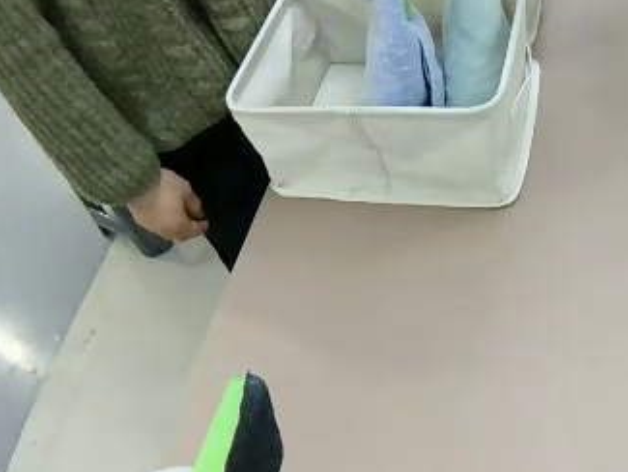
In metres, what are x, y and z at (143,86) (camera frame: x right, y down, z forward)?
(-0.208, -0.177, 0.819)

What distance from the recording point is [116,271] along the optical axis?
80.95 inches

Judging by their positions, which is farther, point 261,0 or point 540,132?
point 261,0

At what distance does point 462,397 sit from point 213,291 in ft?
4.501

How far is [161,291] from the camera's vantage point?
196.0cm

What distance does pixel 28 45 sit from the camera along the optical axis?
646 millimetres

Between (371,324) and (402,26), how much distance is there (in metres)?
0.275

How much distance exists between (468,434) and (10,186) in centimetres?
232.5

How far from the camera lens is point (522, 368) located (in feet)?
1.911

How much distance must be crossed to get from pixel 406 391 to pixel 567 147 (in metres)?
0.306

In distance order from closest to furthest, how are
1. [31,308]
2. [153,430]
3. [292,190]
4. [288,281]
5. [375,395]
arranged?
1. [375,395]
2. [288,281]
3. [292,190]
4. [153,430]
5. [31,308]

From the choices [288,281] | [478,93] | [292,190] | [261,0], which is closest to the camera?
[478,93]

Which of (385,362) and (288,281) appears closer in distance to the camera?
(385,362)

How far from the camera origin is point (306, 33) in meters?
0.812

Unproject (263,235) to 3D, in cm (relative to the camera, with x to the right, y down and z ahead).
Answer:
(-5.5, -0.1, 75.9)

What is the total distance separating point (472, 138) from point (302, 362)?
0.855 feet

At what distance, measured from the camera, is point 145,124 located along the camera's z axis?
856 mm

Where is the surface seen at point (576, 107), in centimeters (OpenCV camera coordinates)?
(28.6, -13.9, 72.0)

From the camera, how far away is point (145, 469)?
5.388 feet

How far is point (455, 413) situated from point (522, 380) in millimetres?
65

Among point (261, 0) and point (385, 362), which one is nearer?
point (385, 362)

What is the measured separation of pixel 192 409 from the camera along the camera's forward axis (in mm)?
664

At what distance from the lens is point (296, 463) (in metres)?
0.601
